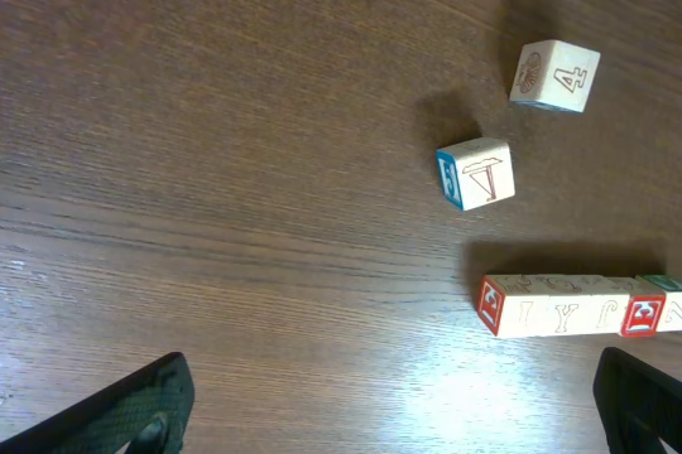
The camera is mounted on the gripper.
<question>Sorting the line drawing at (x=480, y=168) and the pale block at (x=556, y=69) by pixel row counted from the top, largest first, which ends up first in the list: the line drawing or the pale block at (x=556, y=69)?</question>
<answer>the line drawing</answer>
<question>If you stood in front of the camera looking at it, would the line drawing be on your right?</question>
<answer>no</answer>
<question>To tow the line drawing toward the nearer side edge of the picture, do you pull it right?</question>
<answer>yes</answer>
